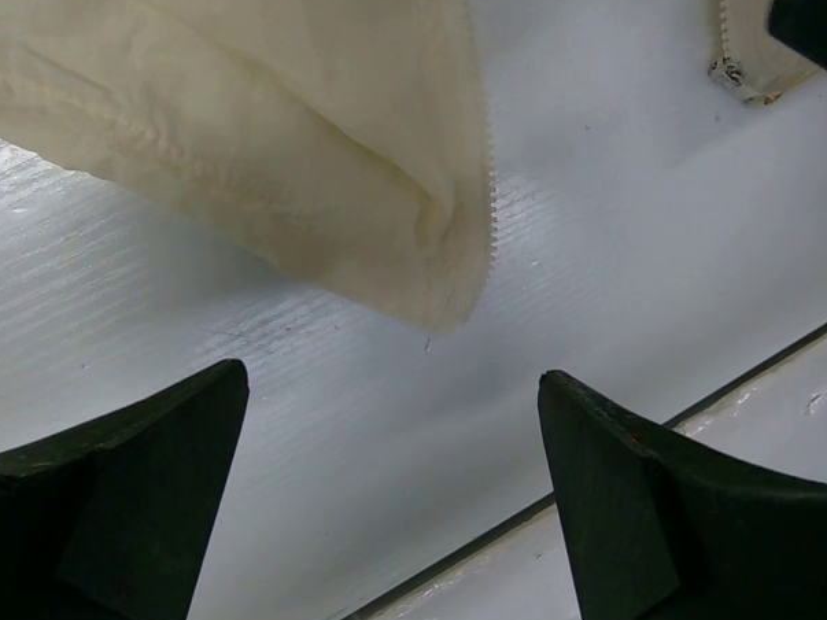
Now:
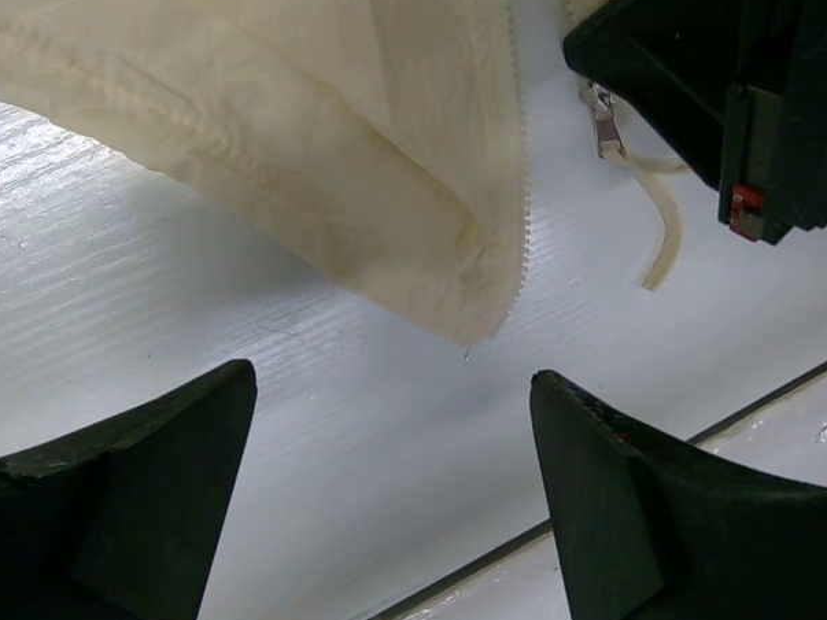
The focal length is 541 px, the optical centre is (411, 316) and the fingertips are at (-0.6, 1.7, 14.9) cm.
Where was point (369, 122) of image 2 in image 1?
[307, 102]
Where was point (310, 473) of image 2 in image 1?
[272, 476]
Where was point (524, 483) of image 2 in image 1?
[501, 470]
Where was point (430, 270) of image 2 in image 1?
[391, 258]
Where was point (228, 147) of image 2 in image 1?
[154, 139]
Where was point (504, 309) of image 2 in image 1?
[474, 292]
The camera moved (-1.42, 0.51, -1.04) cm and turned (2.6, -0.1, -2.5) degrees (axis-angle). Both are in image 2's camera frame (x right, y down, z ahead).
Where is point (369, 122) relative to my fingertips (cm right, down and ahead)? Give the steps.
In image 1: (307, 102)
Lens distortion: small
With the camera's turn undone = (307, 102) rotated by (-2.6, 0.1, 2.5) degrees = (318, 126)
Parallax in x = 318 - 369 = -51 px
Pixels from centre = 318 - 411 = -93 px
Depth = (focal length * move right - pixels from centre * move ahead) / parallax = (541 * (-1.42) - (-93) * (-1.04)) / (-51) = (-768.22 - 96.72) / (-51) = -864.94 / (-51) = 17.0 cm
Right of the camera = (x - centre x) * depth / focal length = (369 - 411) * 17.0 / 541 = -1.3 cm
Down from the camera = (y - centre y) * depth / focal length = (122 - 316) * 17.0 / 541 = -6.1 cm
Offset = (right, down, depth) - fingertips = (-1.3, -6.1, 17.0) - (-0.6, 1.7, 14.9) = (-0.7, -7.8, 2.1) cm
Between the fingers? no
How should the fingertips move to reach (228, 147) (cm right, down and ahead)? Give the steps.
In image 1: (154, 139)
Lens distortion: small
With the camera's turn undone = (154, 139) rotated by (-2.6, 0.1, 2.5) degrees = (166, 155)
Parallax in x = 166 - 228 = -62 px
Pixels from centre = 166 - 411 = -245 px
Depth = (focal length * move right - pixels from centre * move ahead) / parallax = (541 * (-1.42) - (-245) * (-1.04)) / (-62) = (-768.22 - 254.8) / (-62) = -1023.02 / (-62) = 16.5 cm
Right of the camera = (x - centre x) * depth / focal length = (228 - 411) * 16.5 / 541 = -5.6 cm
Down from the camera = (y - centre y) * depth / focal length = (147 - 316) * 16.5 / 541 = -5.2 cm
Offset = (right, down, depth) - fingertips = (-5.6, -5.2, 16.5) - (-0.6, 1.7, 14.9) = (-5.0, -6.9, 1.6) cm
Between the fingers? no
